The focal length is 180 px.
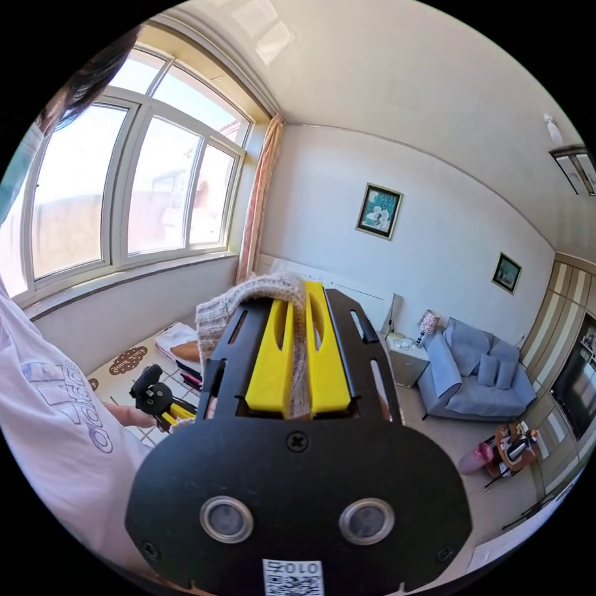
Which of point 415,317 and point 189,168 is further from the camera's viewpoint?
point 415,317

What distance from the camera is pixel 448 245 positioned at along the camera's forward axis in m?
2.04

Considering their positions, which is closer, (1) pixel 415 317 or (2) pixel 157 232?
(2) pixel 157 232

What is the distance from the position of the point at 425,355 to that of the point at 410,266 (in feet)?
4.45

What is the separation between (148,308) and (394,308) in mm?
3084

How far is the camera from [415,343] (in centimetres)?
243.5

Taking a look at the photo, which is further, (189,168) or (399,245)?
(399,245)

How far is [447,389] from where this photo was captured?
5.010 ft

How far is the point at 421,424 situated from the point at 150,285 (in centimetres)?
337.8

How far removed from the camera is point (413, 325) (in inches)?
97.63

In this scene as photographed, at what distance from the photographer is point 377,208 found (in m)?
2.23

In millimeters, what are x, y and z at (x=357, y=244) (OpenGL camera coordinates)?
(853, 769, -2443)

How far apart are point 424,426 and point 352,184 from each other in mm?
3415

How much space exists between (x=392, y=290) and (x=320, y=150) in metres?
2.38

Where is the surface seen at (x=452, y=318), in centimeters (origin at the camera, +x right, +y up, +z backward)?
(243.1, -30.8, -219.4)

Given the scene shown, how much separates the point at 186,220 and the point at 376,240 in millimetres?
2453

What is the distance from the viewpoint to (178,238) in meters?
1.73

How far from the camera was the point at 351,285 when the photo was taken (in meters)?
2.57

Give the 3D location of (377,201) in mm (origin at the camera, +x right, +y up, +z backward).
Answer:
(1110, 1383, -2200)

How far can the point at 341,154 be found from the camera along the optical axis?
2115mm

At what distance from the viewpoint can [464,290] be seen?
6.884 ft
